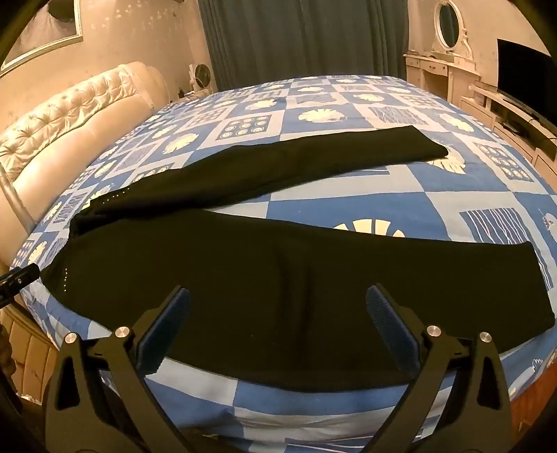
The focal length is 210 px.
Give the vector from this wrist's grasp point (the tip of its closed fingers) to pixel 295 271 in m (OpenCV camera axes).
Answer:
(0.014, 0.007, 0.070)

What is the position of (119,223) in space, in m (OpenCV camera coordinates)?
(-0.290, -0.004, 0.310)

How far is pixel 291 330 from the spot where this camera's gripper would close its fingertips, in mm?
57

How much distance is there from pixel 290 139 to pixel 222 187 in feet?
0.647

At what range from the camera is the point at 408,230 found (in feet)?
0.699

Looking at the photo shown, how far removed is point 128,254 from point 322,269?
264 millimetres

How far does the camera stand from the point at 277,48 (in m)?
2.041

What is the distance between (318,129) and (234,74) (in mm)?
2677

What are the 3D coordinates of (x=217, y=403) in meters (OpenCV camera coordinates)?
(-0.049, 0.142, 0.121)

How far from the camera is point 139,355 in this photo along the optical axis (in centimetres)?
5.3

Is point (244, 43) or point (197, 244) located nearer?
point (197, 244)

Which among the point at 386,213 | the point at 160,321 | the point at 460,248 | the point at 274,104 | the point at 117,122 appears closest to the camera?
the point at 160,321

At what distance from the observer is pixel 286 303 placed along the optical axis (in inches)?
6.98

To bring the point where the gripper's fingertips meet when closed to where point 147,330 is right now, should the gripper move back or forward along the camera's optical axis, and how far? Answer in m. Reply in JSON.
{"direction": "back", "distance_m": 0.065}

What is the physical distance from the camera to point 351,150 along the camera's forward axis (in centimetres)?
34.5

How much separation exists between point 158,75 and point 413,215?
2.130 m

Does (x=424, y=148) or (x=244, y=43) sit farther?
(x=244, y=43)

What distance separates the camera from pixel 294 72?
7.398ft

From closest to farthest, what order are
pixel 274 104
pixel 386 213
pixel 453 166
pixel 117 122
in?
pixel 386 213 → pixel 453 166 → pixel 274 104 → pixel 117 122

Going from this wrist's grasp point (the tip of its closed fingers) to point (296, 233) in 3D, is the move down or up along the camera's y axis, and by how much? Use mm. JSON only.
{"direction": "up", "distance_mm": 28}

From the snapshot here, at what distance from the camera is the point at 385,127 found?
42.4 centimetres

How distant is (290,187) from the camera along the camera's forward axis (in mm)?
307

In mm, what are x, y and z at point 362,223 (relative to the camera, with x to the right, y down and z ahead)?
(97, -2, 235)

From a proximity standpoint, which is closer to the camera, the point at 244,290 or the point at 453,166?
the point at 244,290

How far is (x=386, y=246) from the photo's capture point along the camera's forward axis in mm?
202

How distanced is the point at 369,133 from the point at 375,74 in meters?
2.733

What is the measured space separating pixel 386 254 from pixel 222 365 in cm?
18.2
